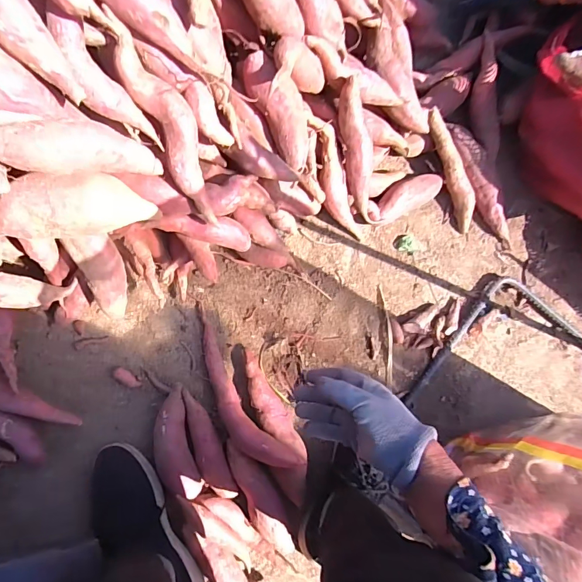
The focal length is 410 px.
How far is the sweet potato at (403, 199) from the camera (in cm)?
63.2
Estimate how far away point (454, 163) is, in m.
0.612
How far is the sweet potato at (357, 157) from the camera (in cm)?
55.6
